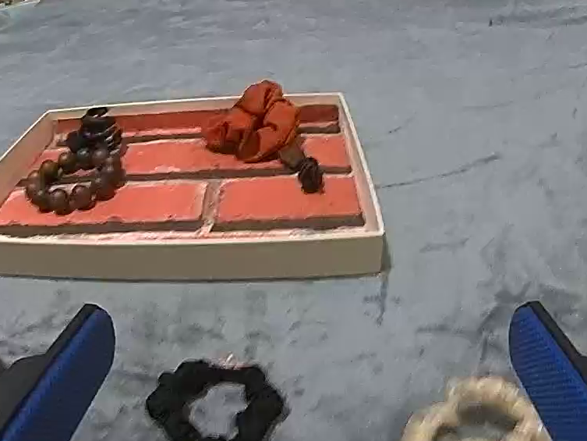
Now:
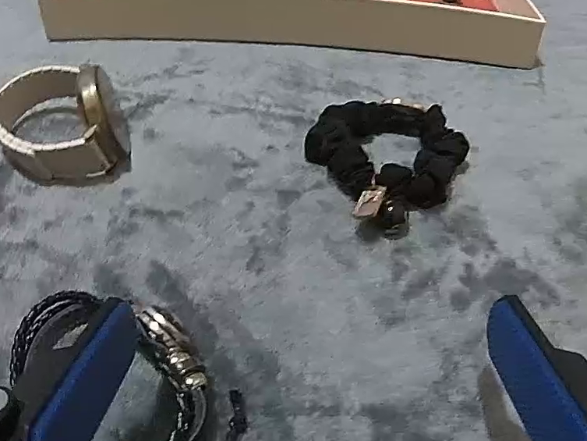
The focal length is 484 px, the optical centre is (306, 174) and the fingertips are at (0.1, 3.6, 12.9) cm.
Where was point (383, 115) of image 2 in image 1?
[211, 374]
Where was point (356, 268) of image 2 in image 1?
out of view
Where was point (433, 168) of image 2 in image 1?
[244, 434]
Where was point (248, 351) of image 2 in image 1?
out of view
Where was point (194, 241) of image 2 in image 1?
out of view
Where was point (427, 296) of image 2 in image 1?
out of view
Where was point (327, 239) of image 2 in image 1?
out of view
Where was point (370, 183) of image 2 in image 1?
out of view
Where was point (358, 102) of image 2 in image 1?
[190, 362]
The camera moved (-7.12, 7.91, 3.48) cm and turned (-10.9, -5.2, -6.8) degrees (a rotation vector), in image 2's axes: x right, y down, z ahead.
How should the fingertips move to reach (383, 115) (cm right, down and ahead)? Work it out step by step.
Same point in image 1: (211, 374)
Lens distortion: too large to triangulate
Depth by eye ~ 21.8 cm
Right of the camera = (x - centre x) * depth / focal length = (383 - 306) * 21.8 / 484 = 3.5 cm
Down from the camera = (y - centre y) * depth / focal length = (115 - 174) * 21.8 / 484 = -2.7 cm
From the fingertips = (right, down, depth) - fingertips = (3.5, -2.7, 21.8) - (0.1, 3.6, 12.9) = (3.4, -6.3, 8.9) cm
Would the fingertips close on that exact spot? no
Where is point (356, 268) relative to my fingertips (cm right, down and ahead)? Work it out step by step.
Same point in image 1: out of view, so can't triangulate
Depth by eye ~ 16.9 cm
Right of the camera = (x - centre x) * depth / focal length = (356 - 306) * 16.9 / 484 = 1.7 cm
Down from the camera = (y - centre y) * depth / focal length = (268 - 174) * 16.9 / 484 = 3.3 cm
From the fingertips = (right, down, depth) - fingertips = (1.7, 3.3, 16.9) - (0.1, 3.6, 12.9) = (1.6, -0.3, 4.0) cm
Would the fingertips close on that exact spot? no
